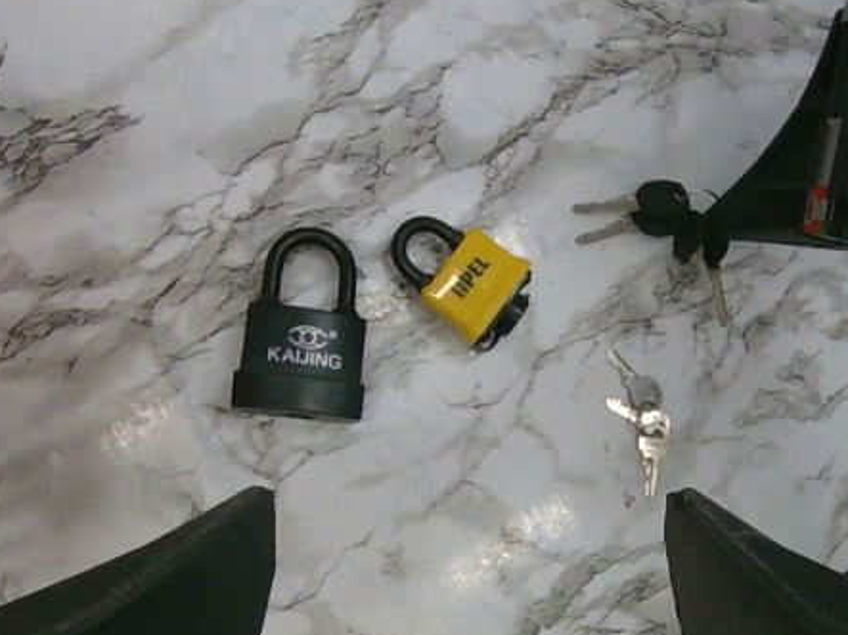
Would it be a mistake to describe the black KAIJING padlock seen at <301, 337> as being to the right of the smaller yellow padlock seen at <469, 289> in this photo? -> yes
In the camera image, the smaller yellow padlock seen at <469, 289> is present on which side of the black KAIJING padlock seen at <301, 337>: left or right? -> right
